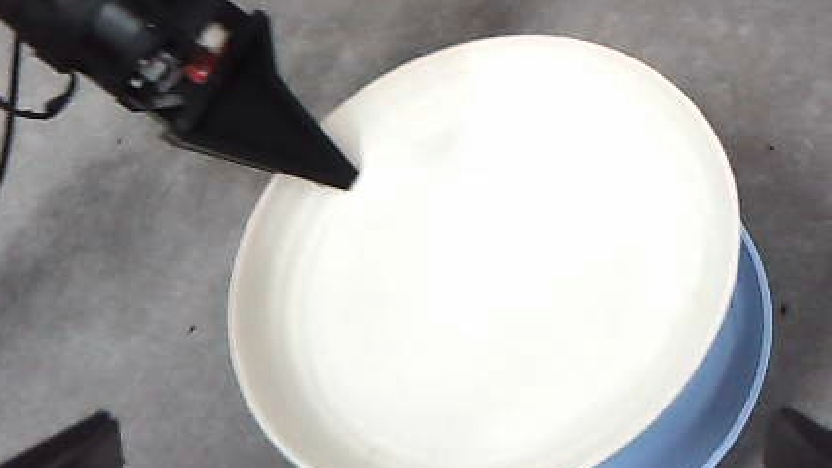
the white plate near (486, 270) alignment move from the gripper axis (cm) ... right 2, then down 7
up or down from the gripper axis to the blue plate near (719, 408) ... down
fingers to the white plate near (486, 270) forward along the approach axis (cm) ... 22
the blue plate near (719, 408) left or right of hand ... right
